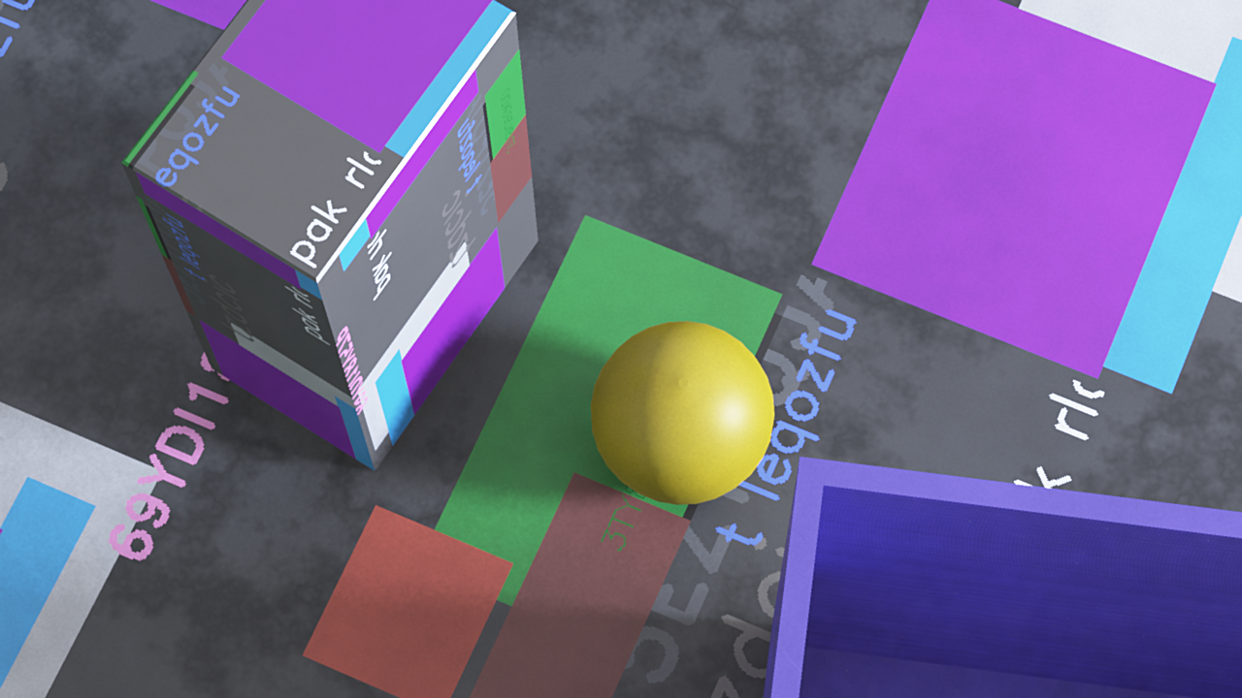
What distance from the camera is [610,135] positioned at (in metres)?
0.925

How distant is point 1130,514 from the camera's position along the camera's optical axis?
0.702 m

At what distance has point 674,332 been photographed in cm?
84.8

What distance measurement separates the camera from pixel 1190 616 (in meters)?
0.772

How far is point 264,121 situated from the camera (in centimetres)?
74.7

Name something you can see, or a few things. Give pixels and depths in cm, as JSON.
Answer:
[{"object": "box", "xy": [343, 202], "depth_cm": 73.9}]

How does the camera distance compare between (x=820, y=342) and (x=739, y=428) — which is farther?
(x=820, y=342)

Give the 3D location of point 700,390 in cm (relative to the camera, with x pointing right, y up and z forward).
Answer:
(2.4, -1.2, 83.5)

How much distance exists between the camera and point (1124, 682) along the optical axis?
849 mm

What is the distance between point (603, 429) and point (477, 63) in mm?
143

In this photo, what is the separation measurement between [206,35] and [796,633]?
0.355m

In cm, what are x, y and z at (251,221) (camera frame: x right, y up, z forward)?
(-9.8, 3.4, 73.7)

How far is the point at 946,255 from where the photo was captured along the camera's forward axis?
910 millimetres

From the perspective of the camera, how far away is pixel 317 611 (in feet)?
2.856

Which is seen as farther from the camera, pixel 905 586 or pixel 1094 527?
pixel 905 586

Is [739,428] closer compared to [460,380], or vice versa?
[739,428]

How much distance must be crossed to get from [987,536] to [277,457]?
0.261 metres

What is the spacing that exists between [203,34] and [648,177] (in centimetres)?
15.9
